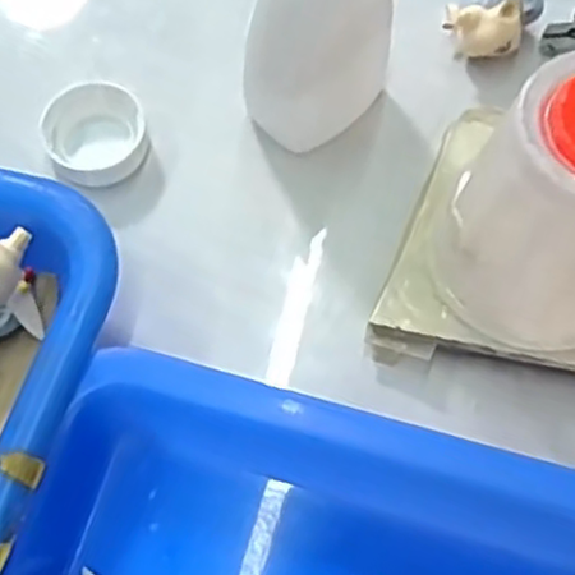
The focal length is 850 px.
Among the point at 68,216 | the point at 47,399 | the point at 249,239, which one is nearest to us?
the point at 47,399

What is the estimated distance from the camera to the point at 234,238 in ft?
0.809

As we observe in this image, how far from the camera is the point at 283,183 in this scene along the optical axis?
9.99 inches

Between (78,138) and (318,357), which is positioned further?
(78,138)

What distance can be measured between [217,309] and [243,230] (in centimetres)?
2.6

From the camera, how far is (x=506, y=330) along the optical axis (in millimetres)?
225

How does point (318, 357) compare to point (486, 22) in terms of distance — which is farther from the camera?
point (486, 22)

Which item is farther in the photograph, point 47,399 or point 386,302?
point 386,302

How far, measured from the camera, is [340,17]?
8.56 inches

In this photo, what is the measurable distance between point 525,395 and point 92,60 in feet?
0.540

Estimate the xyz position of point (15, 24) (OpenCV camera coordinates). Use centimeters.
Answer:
(-8.9, -8.6, 27.7)

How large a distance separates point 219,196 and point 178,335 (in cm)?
4.5

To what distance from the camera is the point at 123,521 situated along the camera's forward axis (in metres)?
0.211

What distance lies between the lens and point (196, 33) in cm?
27.3

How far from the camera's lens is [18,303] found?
21.8cm

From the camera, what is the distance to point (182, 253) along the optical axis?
0.804 ft

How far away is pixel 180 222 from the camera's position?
25.0 cm

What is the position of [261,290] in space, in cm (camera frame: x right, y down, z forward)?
(-0.7, 0.1, 24.0)

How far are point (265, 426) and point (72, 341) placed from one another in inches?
1.98

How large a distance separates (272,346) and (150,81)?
95 millimetres

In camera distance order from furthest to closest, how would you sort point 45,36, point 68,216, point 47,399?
point 45,36 → point 68,216 → point 47,399

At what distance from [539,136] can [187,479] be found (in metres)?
0.118

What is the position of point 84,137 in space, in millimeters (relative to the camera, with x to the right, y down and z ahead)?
(-62, -46, 258)
